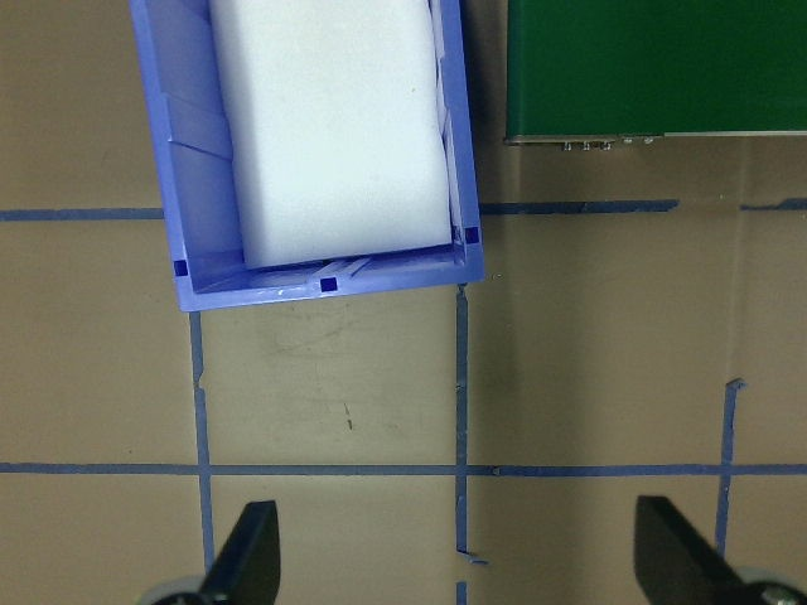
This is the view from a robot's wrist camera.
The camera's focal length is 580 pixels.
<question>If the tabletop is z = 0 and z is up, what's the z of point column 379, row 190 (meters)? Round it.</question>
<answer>0.04 meters</answer>
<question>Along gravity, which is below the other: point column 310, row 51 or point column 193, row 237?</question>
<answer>Point column 310, row 51</answer>
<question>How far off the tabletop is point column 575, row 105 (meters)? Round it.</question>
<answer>0.07 meters</answer>
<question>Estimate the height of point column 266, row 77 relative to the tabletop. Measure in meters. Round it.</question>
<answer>0.04 meters</answer>
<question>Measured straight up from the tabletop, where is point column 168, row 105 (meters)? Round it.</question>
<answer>0.14 meters</answer>
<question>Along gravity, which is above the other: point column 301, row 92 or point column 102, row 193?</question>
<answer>Point column 301, row 92</answer>
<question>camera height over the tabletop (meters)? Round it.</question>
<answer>0.51 meters</answer>
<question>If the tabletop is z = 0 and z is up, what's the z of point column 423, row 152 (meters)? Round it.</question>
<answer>0.03 meters</answer>
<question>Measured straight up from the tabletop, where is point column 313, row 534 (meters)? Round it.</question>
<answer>0.00 meters</answer>
